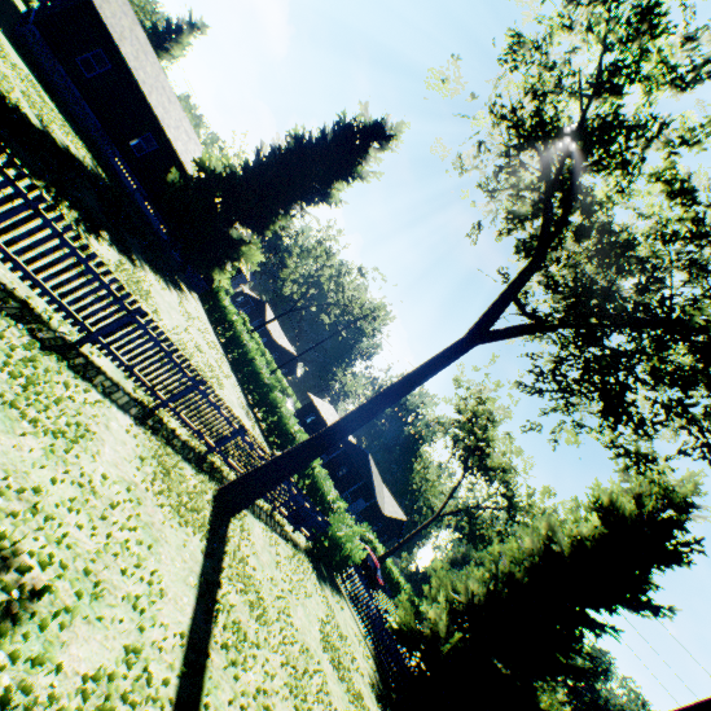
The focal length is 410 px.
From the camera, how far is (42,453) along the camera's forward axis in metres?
5.14

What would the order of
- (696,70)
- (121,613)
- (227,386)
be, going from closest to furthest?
(121,613)
(696,70)
(227,386)

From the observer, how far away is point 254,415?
2676cm

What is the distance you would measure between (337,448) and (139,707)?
54470 millimetres

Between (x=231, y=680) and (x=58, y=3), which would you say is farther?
(x=58, y=3)

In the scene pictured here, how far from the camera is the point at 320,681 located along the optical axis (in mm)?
10512

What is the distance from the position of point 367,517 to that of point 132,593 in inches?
1947

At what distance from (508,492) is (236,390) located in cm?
2805

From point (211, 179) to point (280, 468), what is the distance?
78.0 ft

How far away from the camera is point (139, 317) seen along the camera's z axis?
8.10 metres

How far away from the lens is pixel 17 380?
213 inches

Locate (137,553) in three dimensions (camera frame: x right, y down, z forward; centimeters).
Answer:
(-312, 281, 593)

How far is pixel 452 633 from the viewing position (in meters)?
17.3

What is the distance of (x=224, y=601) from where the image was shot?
7.85m

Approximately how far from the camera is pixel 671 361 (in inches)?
592

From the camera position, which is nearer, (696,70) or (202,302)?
(696,70)

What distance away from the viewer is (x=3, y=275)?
6539 millimetres

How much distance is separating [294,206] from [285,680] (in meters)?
28.5

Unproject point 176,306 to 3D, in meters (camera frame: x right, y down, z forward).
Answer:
(-9.54, -2.65, 21.52)

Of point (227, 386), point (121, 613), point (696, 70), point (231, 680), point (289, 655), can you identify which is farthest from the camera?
point (227, 386)

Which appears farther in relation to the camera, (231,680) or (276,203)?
(276,203)

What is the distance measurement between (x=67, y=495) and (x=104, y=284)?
12.7ft

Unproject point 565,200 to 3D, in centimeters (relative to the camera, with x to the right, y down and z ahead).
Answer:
(732, -549, 1460)
